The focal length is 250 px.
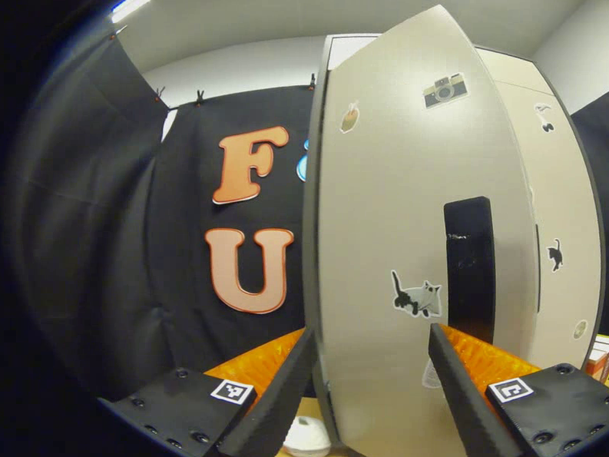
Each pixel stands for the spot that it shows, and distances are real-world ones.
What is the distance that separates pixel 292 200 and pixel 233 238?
247 millimetres

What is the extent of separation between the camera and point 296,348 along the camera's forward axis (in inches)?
4.84

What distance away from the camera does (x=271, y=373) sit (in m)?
0.10

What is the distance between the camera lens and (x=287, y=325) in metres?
0.76

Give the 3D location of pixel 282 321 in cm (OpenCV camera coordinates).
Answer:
(-8.7, 34.6, 76.6)

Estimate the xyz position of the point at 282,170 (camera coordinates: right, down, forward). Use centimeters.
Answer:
(-8.5, -22.9, 84.5)

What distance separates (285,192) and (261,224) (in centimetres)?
14.6

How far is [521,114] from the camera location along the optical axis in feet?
0.90

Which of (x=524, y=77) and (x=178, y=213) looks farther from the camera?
(x=178, y=213)

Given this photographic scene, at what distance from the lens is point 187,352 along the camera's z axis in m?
0.76

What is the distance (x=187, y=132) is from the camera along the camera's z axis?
0.90 metres

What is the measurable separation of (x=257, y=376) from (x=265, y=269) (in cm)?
70.1

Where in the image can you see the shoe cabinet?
(564,190)

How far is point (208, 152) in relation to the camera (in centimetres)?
89.3

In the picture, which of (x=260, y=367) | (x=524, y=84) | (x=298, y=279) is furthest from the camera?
(x=298, y=279)

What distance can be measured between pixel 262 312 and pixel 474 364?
2.521ft

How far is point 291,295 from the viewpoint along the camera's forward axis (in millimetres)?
766

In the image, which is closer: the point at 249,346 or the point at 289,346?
the point at 289,346
